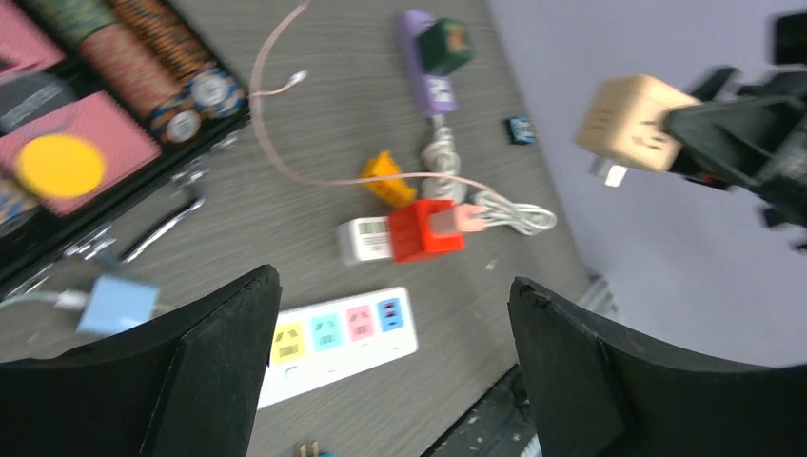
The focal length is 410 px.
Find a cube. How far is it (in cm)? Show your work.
Location: (620, 132)
Endpoints: (594, 101), (677, 140)
Span in pixels = √((677 − 594)² + (140 − 101)²) = 92 px
Physical span ≈ 6.6 cm
Distance from the camera = focal length × physical span / span in pixels = 410 × 6.6 / 92 = 29.4 cm
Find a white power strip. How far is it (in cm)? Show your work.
Location: (340, 337)
Endpoints: (316, 304), (342, 378)
Span in pixels = √((342 − 316)² + (378 − 304)²) = 78 px
Physical span ≈ 7.9 cm
Distance from the camera = focal length × physical span / span in pixels = 410 × 7.9 / 78 = 41.5 cm
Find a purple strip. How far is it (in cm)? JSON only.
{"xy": [435, 99], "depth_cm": 59.8}
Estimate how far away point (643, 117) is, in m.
0.291
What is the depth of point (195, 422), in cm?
8.5
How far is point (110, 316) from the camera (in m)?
0.306
